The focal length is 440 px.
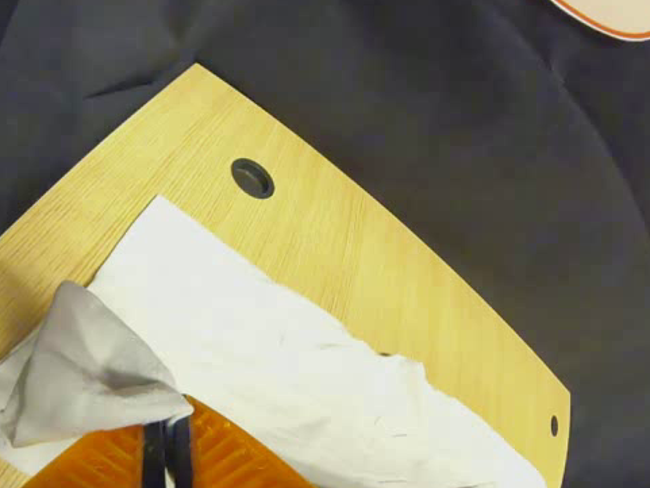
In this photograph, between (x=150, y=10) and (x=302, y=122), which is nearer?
(x=150, y=10)

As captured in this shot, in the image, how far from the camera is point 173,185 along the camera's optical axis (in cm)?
35.3

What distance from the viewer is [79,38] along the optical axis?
1.035 ft

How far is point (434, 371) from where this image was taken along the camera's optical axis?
0.52m

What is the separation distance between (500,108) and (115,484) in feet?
1.71

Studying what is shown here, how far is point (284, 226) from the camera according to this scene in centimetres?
43.7

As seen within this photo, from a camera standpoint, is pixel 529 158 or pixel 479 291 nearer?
pixel 529 158

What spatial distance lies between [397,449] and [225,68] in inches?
20.71

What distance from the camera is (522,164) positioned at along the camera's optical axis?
0.52 meters

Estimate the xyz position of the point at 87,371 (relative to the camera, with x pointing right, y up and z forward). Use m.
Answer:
(-0.071, -0.048, 0.115)

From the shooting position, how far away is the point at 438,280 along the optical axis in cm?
63.7

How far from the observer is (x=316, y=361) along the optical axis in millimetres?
363

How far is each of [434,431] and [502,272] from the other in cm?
33.8

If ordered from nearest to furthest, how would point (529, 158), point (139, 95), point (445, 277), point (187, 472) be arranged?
point (187, 472), point (139, 95), point (529, 158), point (445, 277)

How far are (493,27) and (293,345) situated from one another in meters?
0.41

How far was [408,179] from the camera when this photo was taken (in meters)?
0.59

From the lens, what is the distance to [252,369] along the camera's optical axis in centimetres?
31.2

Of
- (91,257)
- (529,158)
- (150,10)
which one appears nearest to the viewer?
(91,257)

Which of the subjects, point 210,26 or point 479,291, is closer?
point 210,26

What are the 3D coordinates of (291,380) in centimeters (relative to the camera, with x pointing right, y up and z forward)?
(-2.1, -12.4, 33.4)

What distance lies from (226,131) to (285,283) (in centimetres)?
20.3

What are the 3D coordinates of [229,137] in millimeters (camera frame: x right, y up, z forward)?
(-101, 132, 450)

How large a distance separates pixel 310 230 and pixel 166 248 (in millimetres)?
187
